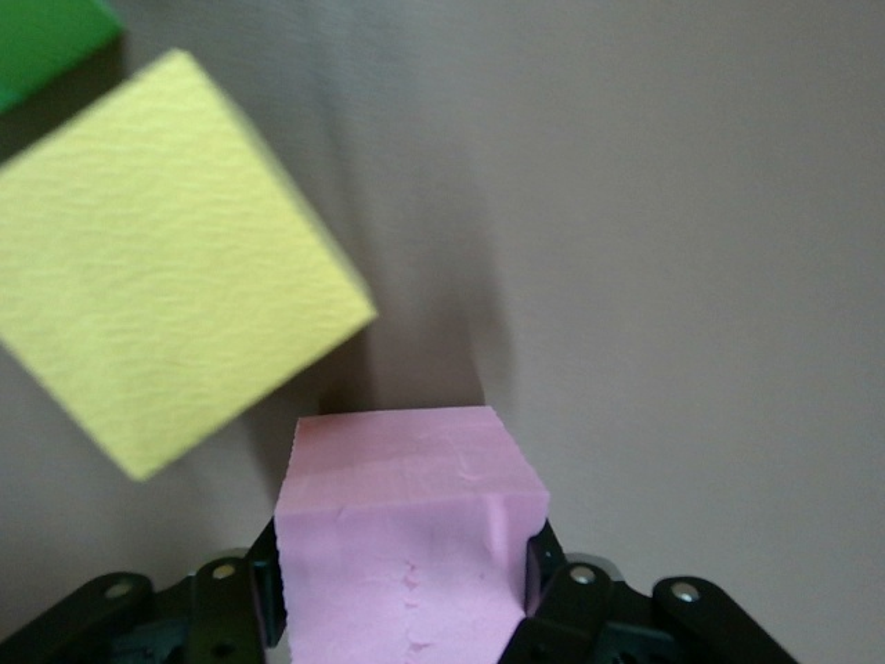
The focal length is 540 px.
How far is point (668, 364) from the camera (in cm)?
19.2
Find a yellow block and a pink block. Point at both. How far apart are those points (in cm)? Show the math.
Yellow block: at (161, 255), depth ≈ 10.1 cm
Pink block: at (408, 540), depth ≈ 11.8 cm
Gap in the image plane ≈ 7.6 cm
Depth gap = 11.8 − 10.1 = 1.7 cm
Total distance = √(gap in the image plane² + depth gap²) = √(7.6² + 1.7²) = 7.8 cm
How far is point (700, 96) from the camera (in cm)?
17.6
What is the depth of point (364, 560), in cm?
11.7
